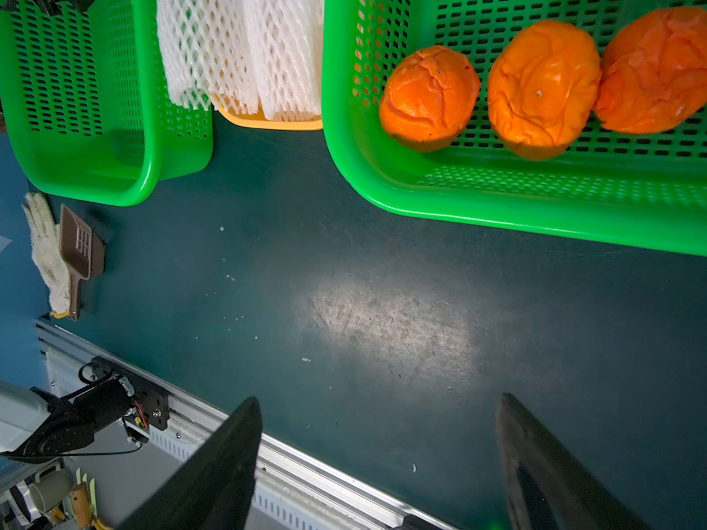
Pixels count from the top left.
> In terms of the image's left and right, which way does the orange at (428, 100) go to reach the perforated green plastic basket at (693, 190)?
right
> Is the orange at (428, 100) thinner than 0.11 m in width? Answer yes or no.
yes
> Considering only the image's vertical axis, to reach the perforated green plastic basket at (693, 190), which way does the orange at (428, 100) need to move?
down
